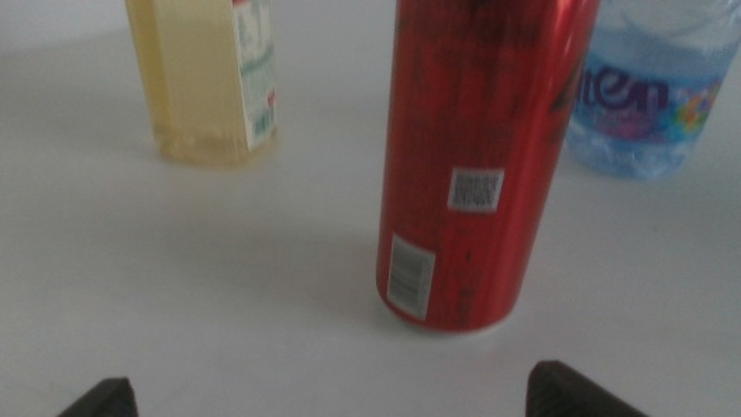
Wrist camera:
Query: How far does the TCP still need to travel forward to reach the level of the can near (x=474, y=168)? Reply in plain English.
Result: To be level with the can near (x=474, y=168), the gripper must still advance 87 millimetres.
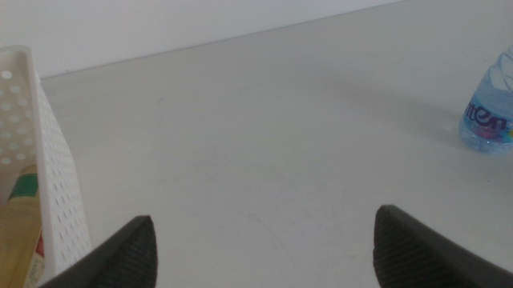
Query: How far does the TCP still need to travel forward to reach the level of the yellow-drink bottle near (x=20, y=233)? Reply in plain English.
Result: To be level with the yellow-drink bottle near (x=20, y=233), the gripper must still advance 151 millimetres.
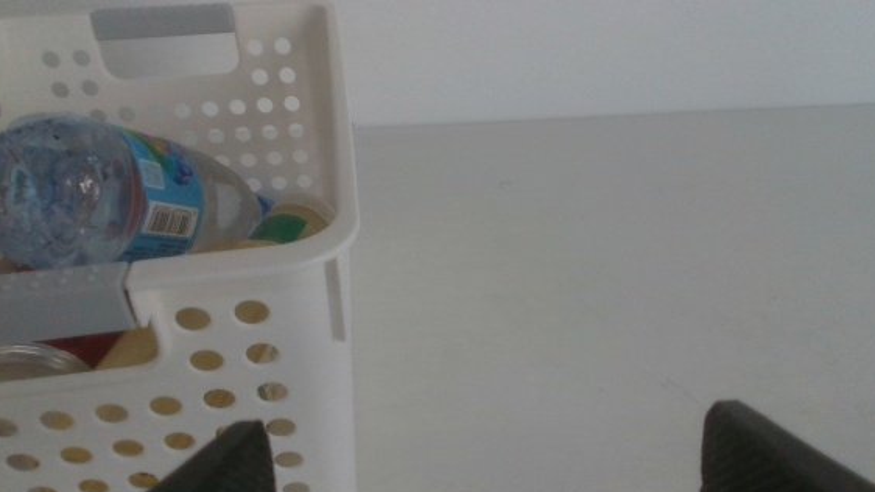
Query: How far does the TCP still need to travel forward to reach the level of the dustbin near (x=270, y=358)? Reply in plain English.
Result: To be level with the dustbin near (x=270, y=358), the gripper must still advance 80 millimetres.
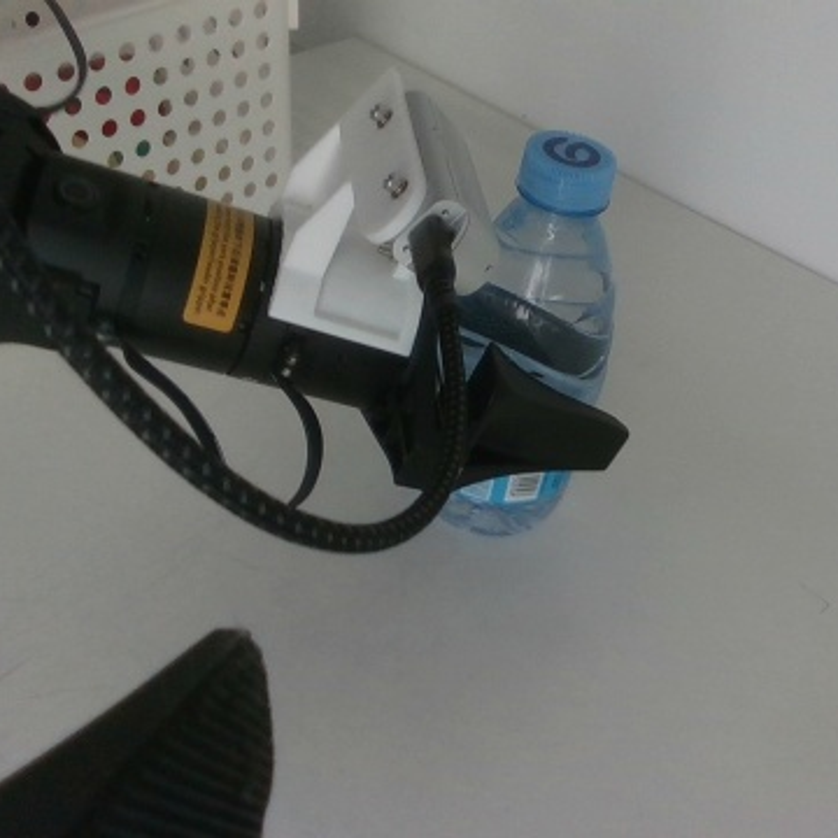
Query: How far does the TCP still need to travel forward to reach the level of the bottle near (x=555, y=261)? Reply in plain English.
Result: To be level with the bottle near (x=555, y=261), the gripper must still advance 248 millimetres.
